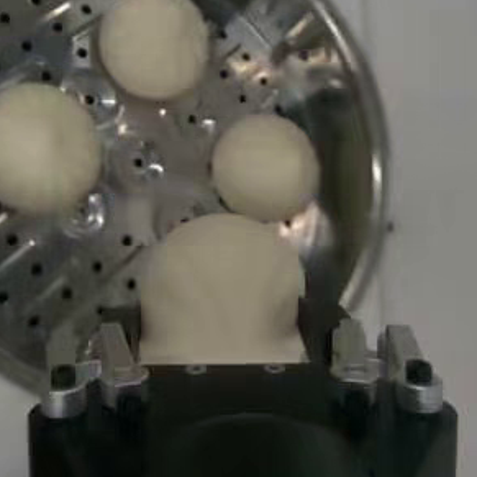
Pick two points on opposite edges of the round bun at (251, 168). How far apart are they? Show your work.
True span ≈ 7.1 cm
Edge pixels: (212, 168), (318, 168)
Span in the image = 318 − 212 = 106 px
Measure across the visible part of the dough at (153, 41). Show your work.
True span ≈ 6.9 cm
Edge pixels: (99, 41), (207, 41)
Span in the image = 207 − 99 = 108 px
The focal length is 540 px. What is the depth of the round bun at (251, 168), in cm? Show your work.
Distance from the camera = focal length × true span / span in the image = 540 × 7.1 / 106 = 36.2 cm
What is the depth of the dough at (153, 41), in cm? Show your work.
Distance from the camera = focal length × true span / span in the image = 540 × 6.9 / 108 = 34.5 cm
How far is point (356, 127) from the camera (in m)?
0.357
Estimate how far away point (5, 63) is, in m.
0.339
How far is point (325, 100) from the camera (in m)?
0.375
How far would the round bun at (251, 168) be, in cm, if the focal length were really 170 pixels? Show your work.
Distance from the camera = focal length × true span / span in the image = 170 × 7.1 / 106 = 11.4 cm
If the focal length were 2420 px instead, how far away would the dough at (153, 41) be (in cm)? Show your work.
Distance from the camera = focal length × true span / span in the image = 2420 × 6.9 / 108 = 154.6 cm
